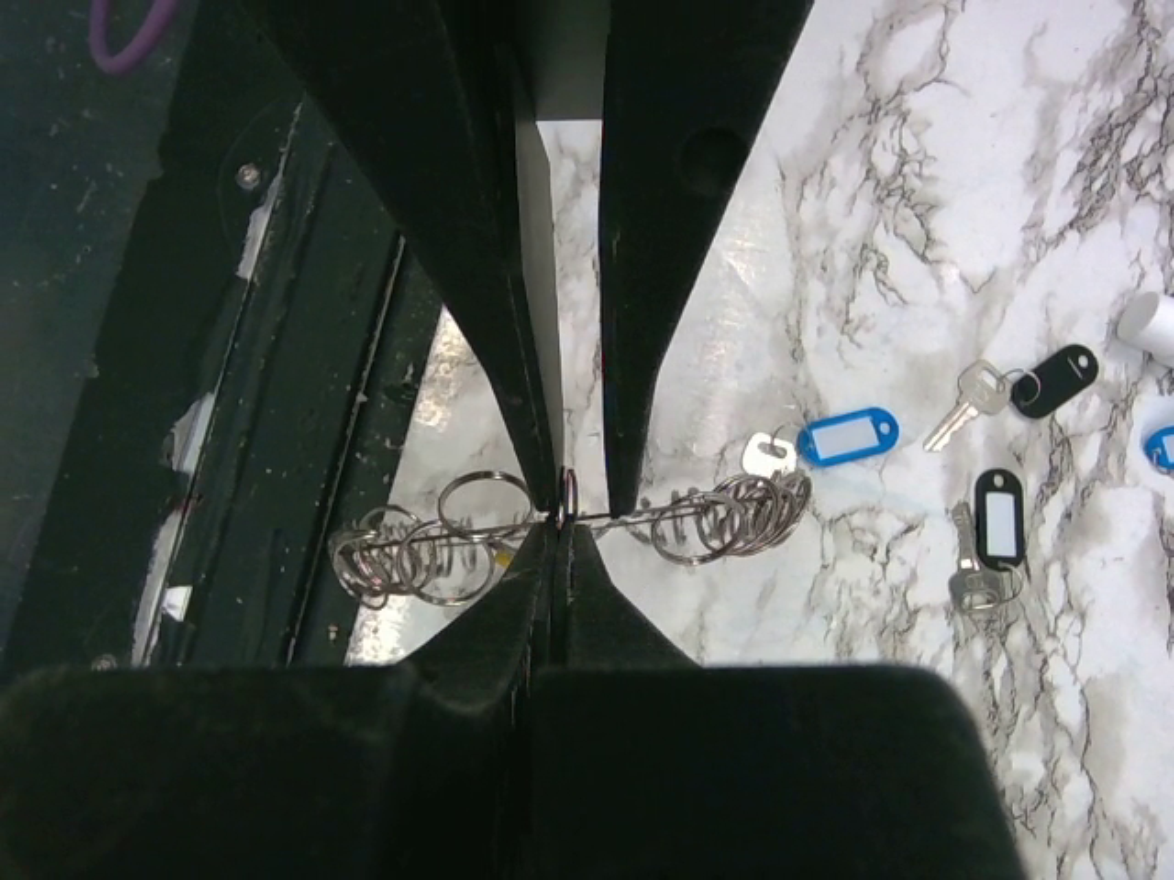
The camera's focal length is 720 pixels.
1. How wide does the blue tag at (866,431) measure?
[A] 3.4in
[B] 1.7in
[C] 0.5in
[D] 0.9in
D
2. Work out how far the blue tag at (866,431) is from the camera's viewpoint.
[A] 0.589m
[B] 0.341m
B
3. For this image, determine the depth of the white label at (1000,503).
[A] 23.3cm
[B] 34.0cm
B
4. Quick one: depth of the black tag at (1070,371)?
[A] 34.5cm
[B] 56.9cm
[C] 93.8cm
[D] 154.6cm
A
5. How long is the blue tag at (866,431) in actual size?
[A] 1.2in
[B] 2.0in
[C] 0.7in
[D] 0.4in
B
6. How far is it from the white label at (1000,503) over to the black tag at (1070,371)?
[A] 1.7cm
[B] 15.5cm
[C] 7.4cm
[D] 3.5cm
C
